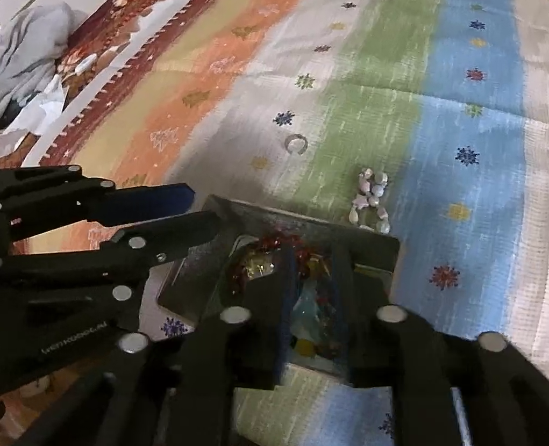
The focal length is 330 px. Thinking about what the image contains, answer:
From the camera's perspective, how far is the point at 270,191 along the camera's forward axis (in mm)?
309

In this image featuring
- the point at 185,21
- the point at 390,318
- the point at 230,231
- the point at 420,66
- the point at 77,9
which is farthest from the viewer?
the point at 77,9

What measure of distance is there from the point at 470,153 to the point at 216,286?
0.259 m

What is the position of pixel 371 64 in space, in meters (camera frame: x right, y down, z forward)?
(0.111, -0.183, 0.340)

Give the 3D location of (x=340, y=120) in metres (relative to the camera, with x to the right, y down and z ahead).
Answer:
(0.067, -0.104, 0.320)

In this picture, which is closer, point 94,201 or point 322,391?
point 94,201

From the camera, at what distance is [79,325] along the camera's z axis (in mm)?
88

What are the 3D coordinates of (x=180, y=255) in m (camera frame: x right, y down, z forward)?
(-0.043, 0.015, 0.146)

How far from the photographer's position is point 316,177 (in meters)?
0.303

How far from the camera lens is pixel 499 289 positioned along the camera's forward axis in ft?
0.685

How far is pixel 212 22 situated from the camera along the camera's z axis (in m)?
0.473

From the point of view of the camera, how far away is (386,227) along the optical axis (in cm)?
26.0

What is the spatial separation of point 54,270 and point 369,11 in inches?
18.98

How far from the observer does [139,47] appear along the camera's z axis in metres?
0.509

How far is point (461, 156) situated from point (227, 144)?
237 mm

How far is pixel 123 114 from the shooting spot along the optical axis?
16.54 inches

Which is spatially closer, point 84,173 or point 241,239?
point 241,239

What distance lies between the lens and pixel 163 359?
7.3 cm

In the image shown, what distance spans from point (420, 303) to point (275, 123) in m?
0.230

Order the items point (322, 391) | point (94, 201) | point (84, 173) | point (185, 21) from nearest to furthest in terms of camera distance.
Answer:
point (94, 201)
point (322, 391)
point (84, 173)
point (185, 21)

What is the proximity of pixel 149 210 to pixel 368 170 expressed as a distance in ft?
0.652

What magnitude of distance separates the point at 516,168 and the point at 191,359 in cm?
30.7

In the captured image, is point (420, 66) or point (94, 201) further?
point (420, 66)
